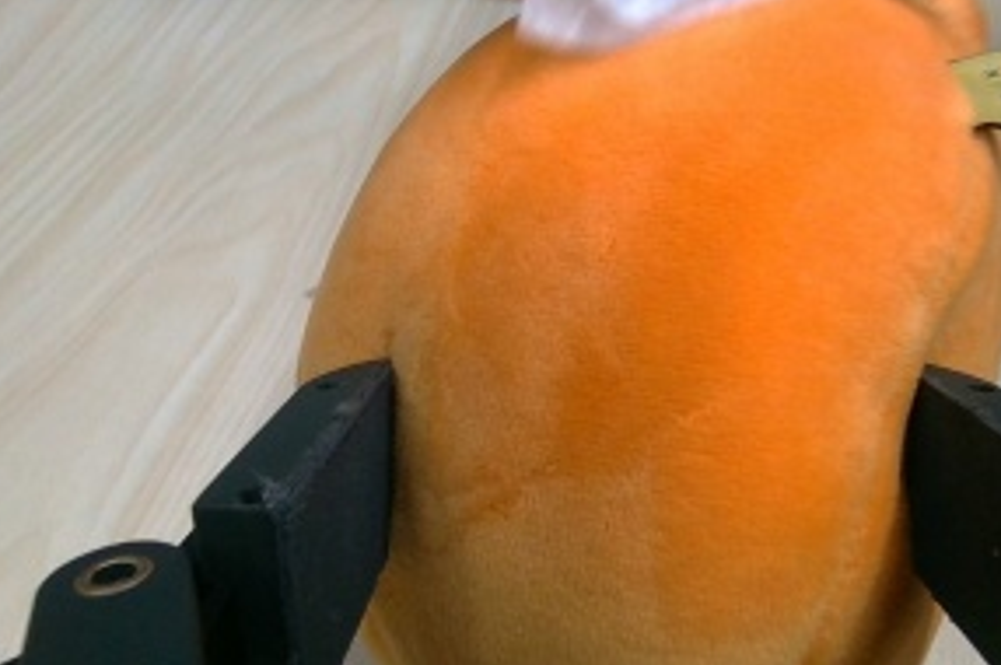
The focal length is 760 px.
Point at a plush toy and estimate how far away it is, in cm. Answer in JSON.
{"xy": [673, 246], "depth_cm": 8.1}
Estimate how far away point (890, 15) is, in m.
0.095
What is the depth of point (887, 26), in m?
0.094
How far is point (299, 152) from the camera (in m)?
0.233
